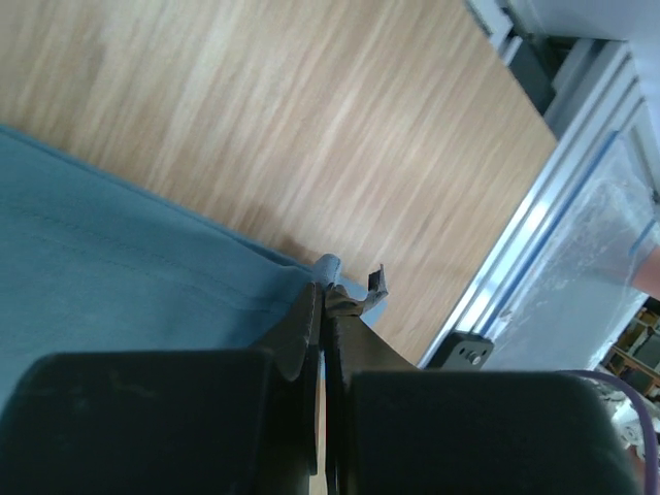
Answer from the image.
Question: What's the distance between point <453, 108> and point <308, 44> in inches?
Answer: Point <453, 108> and point <308, 44> sit about 3.3 in from each other.

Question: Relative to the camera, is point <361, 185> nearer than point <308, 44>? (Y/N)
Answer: N

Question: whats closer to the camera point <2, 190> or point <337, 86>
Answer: Point <2, 190> and point <337, 86> differ in depth, and the closer of them is point <2, 190>.

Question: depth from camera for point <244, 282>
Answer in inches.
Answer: The depth of point <244, 282> is 6.1 in.

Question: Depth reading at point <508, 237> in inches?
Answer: Point <508, 237> lies at roughly 11.0 in from the camera.

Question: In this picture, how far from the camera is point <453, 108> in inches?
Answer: Point <453, 108> lies at roughly 7.3 in from the camera.

